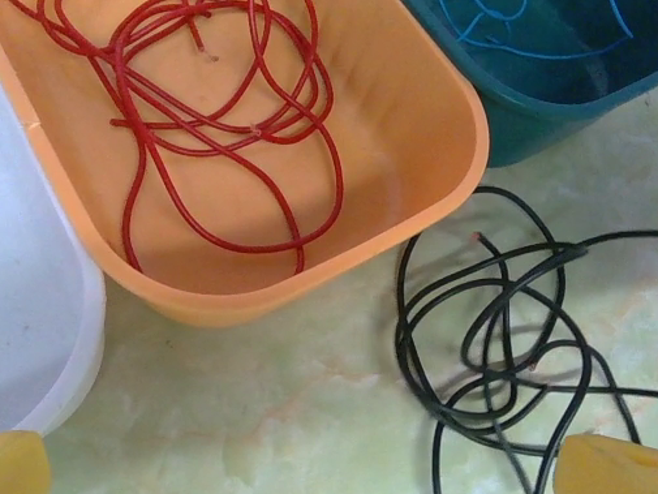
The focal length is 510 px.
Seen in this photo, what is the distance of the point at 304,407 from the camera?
0.214 meters

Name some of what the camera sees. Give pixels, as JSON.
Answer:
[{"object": "red cable", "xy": [216, 112]}, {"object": "blue cable", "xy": [516, 9]}]

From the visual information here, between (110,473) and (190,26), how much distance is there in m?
0.217

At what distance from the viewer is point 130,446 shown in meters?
0.193

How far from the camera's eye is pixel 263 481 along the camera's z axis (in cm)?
19.9

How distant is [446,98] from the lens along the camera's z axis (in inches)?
8.75

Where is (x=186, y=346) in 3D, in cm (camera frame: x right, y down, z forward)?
(-6.1, 4.2, 21.4)

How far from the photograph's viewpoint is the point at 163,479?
0.191 meters

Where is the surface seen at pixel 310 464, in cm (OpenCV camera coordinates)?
(-0.8, 8.9, 20.6)

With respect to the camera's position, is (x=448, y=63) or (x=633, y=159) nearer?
(x=448, y=63)

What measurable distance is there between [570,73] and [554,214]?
3.81 inches

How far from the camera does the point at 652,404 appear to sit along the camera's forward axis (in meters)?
0.252

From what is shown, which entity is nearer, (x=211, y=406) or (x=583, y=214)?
(x=211, y=406)

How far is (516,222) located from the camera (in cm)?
27.6

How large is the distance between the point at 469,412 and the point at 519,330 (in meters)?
0.050

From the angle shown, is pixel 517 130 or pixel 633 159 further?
pixel 633 159

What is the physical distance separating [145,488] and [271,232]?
11.9 centimetres

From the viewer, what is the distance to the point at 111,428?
0.637 feet
